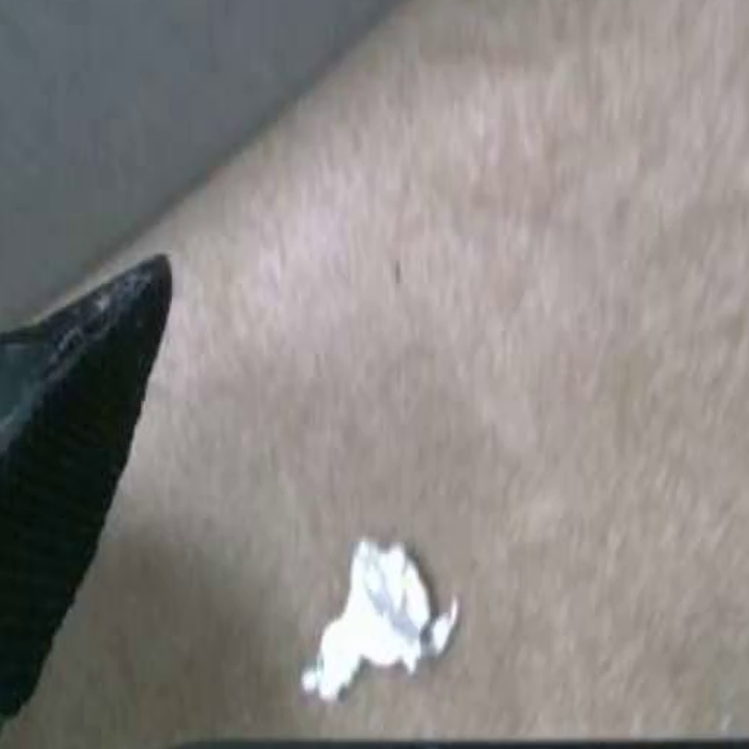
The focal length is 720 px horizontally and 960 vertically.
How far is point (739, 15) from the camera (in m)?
0.41
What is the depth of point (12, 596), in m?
0.08
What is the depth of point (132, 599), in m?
0.42
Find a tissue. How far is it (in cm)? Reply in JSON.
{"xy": [382, 616], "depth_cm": 37.2}
